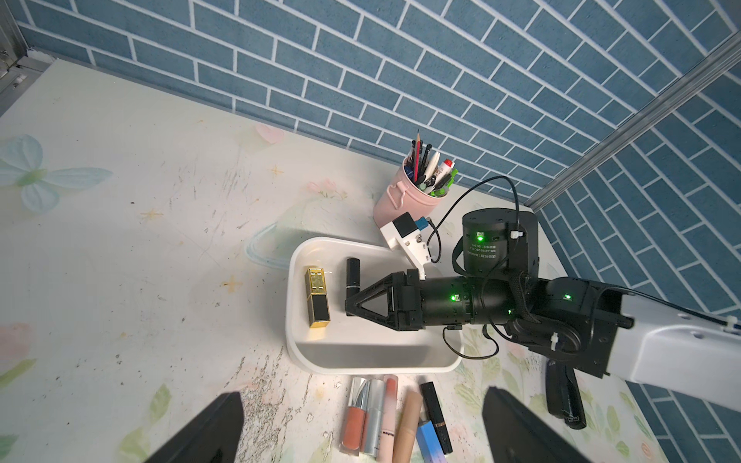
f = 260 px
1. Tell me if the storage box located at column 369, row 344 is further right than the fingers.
yes
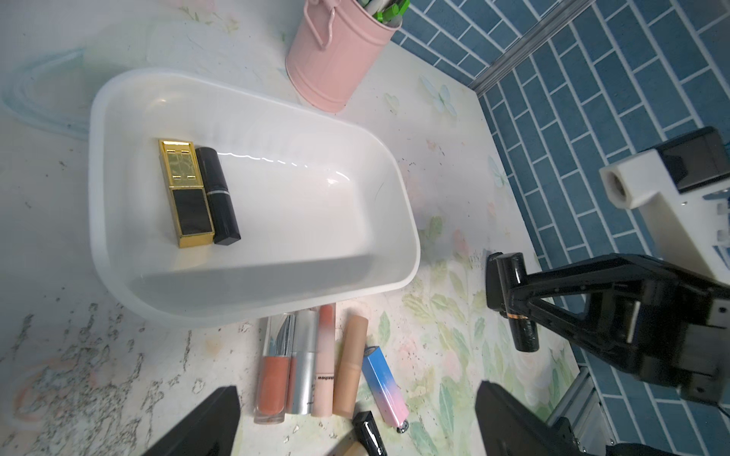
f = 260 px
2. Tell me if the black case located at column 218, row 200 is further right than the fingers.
no
